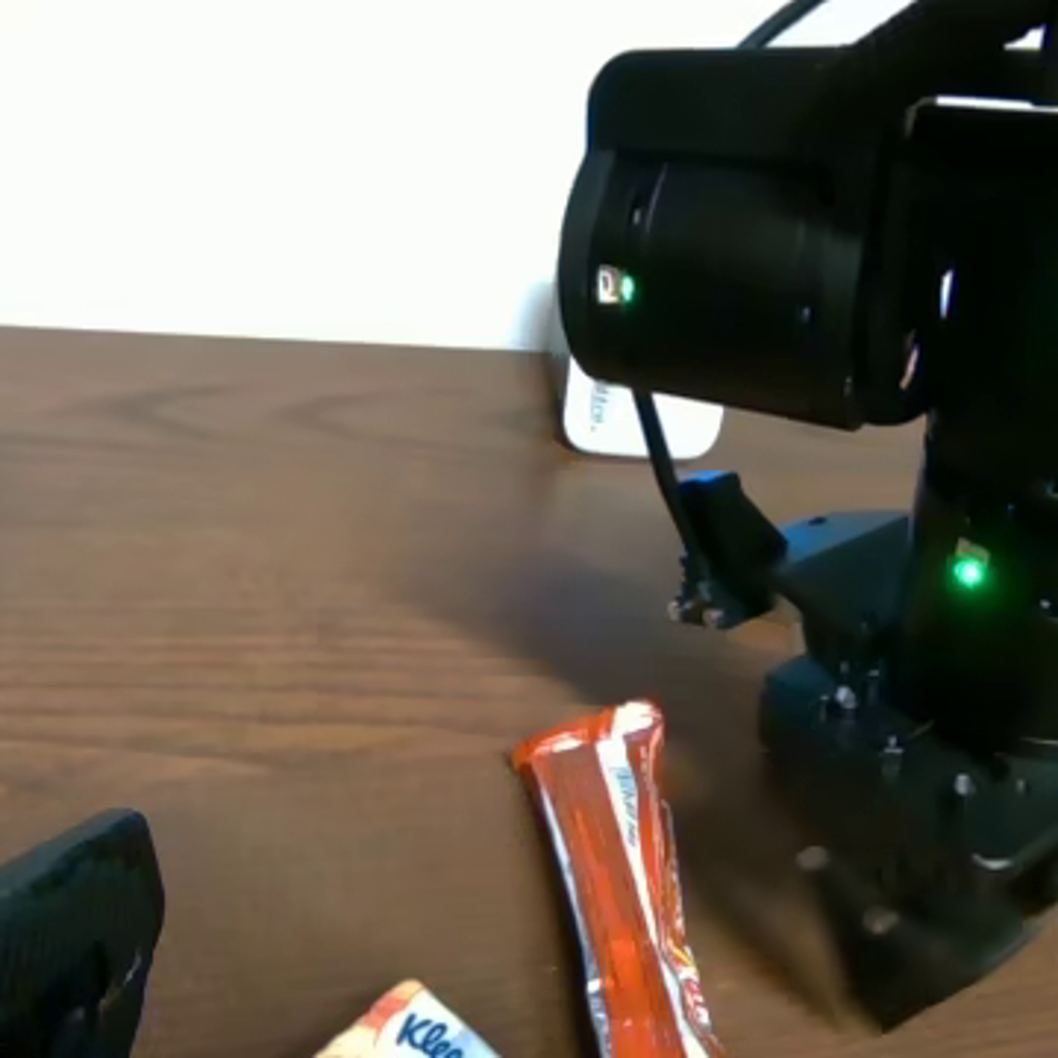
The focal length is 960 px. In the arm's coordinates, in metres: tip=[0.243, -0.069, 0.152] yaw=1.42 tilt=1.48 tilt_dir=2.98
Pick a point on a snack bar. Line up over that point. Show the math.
Snack bar: pixel (627, 865)
Where the gripper would land: below the picture
Offset right in the picture: about 0.034 m
Offset up in the picture: about 0.123 m
Picture right, in the arm's axes = (cos(yaw), sin(yaw)) = (cos(1.42), sin(1.42)) = (0.150, 0.989)
Picture up, in the arm's axes = (-sin(yaw), cos(yaw)) = (-0.989, 0.150)
Move = offset right * picture right + offset up * picture up = 0.034 * (0.150, 0.989) + 0.123 * (-0.989, 0.150) = (-0.117, 0.052) m
Target = tip + move = (0.243, -0.069) + (-0.117, 0.052) = (0.126, -0.017) m
Length of the move = sqrt((-0.117)^2 + 0.052^2) = 0.128 m
Already lined up (within 0.02 m)? 0.128 >= 0.02, so no
